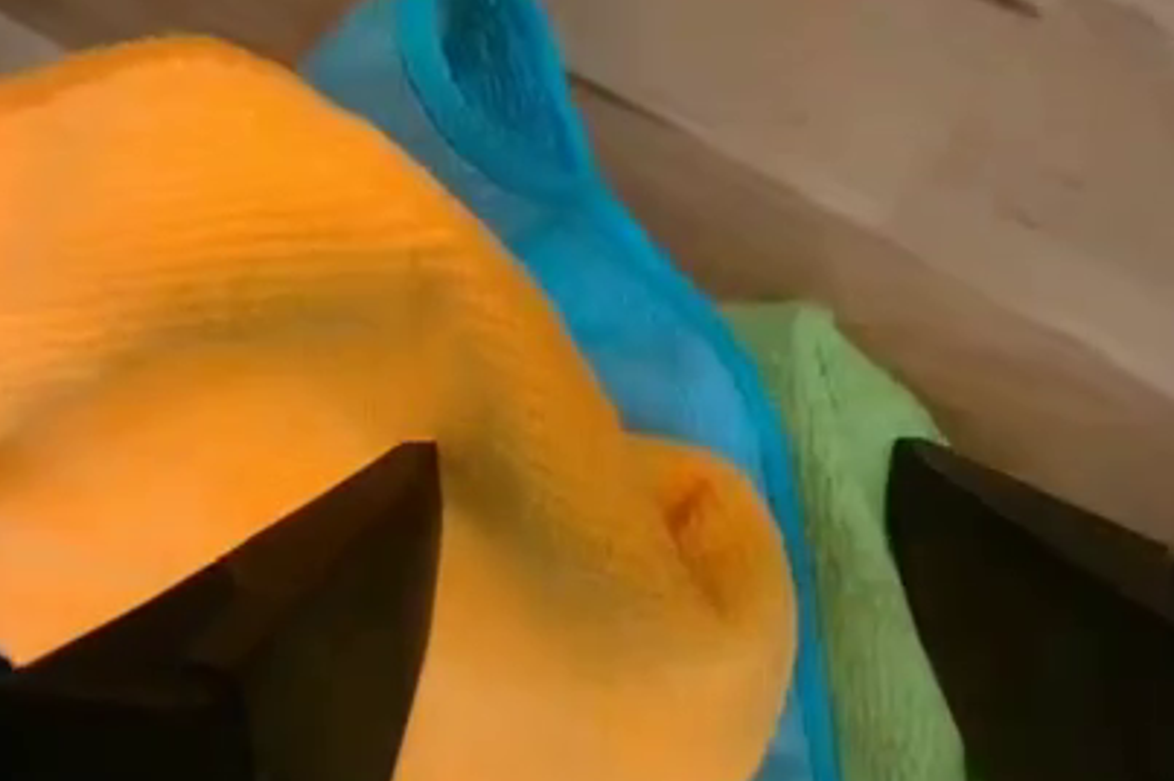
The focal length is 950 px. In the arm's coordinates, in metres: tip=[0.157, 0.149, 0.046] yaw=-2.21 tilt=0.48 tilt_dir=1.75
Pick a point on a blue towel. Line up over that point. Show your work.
Blue towel: pixel (598, 260)
Where the gripper would land: (682, 482)
Gap right in the image: about -0.021 m
Gap up in the image: about 0.006 m
Image right, in the arm's axes = (cos(yaw), sin(yaw)) = (cos(-2.21), sin(-2.21)) = (-0.597, -0.803)
Image up, in the arm's axes = (-sin(yaw), cos(yaw)) = (0.803, -0.597)
Move = gap right * image right + gap up * image up = -0.021 * (-0.597, -0.803) + 0.006 * (0.803, -0.597) = (0.017, 0.013) m
Target = tip + move = (0.157, 0.149) + (0.017, 0.013) = (0.174, 0.162) m
Length of the move = sqrt(0.017^2 + 0.013^2) = 0.021 m
Lined up already (within 0.02 m)? 0.021 >= 0.02, so no
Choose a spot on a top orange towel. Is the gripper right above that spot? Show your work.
Top orange towel: pixel (193, 319)
Where the gripper would land: (682, 482)
Gap right in the image: about -0.048 m
Gap up in the image: about 0.023 m
Image right, in the arm's axes = (cos(yaw), sin(yaw)) = (cos(-2.21), sin(-2.21)) = (-0.597, -0.803)
Image up, in the arm's axes = (-sin(yaw), cos(yaw)) = (0.803, -0.597)
Move = gap right * image right + gap up * image up = -0.048 * (-0.597, -0.803) + 0.023 * (0.803, -0.597) = (0.047, 0.025) m
Target = tip + move = (0.157, 0.149) + (0.047, 0.025) = (0.204, 0.174) m
Length of the move = sqrt(0.047^2 + 0.025^2) = 0.053 m
Lined up (within 0.02 m)? 0.053 >= 0.02, so no
